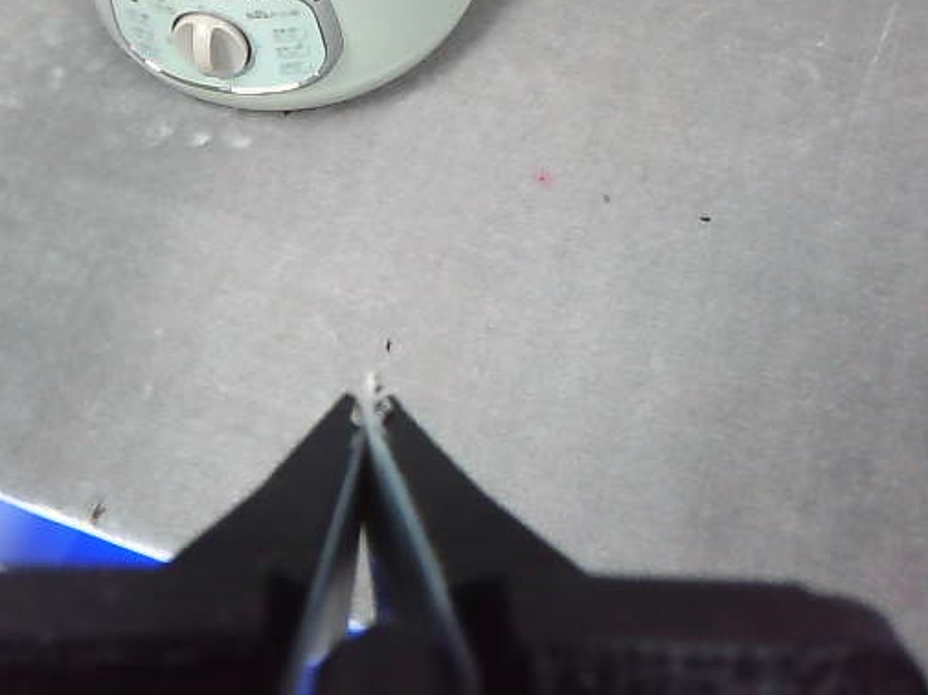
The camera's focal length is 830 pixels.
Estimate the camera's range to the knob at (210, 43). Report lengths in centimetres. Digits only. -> 41.6
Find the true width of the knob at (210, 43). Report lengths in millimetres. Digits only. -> 41
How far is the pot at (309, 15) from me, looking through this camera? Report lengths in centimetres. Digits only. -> 41.0
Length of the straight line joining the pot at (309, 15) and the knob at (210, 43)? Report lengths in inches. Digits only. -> 2.1
